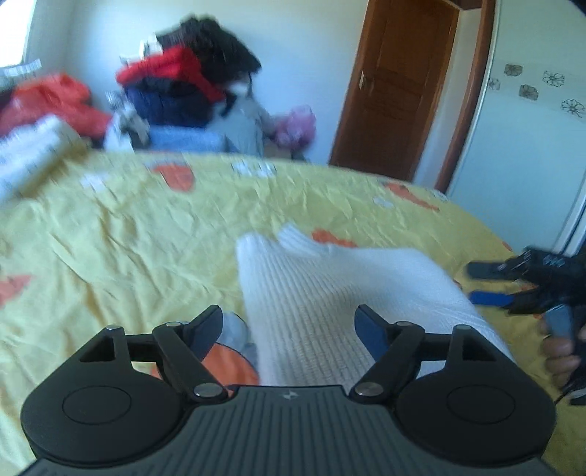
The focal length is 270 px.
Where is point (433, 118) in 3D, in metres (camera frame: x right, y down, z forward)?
(1.357, -1.188, 2.125)

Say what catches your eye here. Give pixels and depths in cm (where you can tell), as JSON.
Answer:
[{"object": "yellow bedspread", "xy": [128, 234], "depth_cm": 30.4}, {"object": "folded white knit garment", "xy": [341, 293]}, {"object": "wooden door", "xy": [396, 88], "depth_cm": 198.3}]

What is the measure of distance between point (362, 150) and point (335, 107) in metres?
0.450

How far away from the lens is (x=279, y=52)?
5.883 ft

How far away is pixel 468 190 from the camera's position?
1186mm

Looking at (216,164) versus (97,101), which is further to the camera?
(97,101)

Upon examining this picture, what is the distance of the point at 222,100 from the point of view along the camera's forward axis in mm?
1557

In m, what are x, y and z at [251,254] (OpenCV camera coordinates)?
(-0.039, 0.009, 0.282)

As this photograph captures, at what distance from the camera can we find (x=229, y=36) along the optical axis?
151.0 cm

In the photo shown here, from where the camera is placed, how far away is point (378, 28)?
65.10 inches

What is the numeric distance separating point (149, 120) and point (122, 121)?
2.561ft

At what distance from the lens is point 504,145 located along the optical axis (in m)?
0.917

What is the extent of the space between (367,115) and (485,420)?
2452 millimetres

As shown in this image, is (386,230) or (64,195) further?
(386,230)

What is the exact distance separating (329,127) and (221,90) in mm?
1011

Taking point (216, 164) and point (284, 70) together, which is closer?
point (216, 164)

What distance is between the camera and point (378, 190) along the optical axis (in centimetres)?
64.6

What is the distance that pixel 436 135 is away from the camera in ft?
7.001
